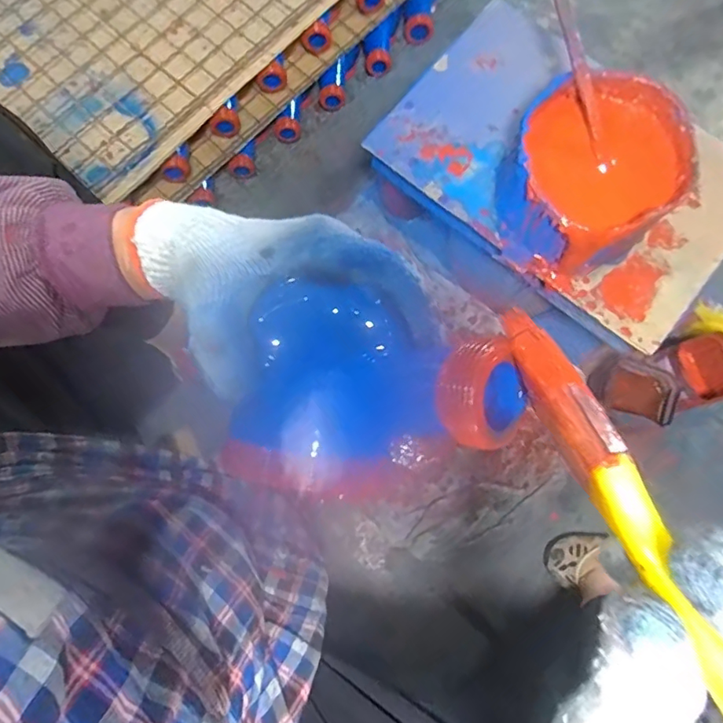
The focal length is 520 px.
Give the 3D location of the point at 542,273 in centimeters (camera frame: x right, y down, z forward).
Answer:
(18.7, -9.0, 53.7)

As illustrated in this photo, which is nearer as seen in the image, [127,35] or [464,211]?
[464,211]

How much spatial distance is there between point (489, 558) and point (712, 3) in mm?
979

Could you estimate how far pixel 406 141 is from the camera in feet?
1.871

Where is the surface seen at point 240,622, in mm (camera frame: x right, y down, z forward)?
(-86, 185, 368)

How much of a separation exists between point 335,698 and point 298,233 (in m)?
0.332

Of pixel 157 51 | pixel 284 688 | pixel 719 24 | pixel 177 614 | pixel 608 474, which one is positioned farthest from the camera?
pixel 719 24

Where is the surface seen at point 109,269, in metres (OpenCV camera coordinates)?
(-0.135, -0.050, 0.279)

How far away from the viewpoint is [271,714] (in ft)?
1.179

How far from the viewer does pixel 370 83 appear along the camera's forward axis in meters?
0.860

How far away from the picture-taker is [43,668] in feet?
0.625

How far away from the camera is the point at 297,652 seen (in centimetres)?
39.3

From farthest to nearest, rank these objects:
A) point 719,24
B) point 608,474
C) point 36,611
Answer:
point 719,24 > point 36,611 > point 608,474

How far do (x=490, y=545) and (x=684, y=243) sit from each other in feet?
1.400

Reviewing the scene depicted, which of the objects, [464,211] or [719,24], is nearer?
[464,211]

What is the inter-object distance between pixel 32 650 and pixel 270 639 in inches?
9.43

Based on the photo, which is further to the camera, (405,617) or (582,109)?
(405,617)

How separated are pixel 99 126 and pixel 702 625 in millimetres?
726

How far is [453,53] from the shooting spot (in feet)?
1.922

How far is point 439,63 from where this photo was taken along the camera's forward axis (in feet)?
1.917

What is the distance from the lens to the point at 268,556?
1.543 ft

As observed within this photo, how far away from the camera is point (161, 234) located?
0.264 metres

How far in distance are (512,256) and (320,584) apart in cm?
37.2
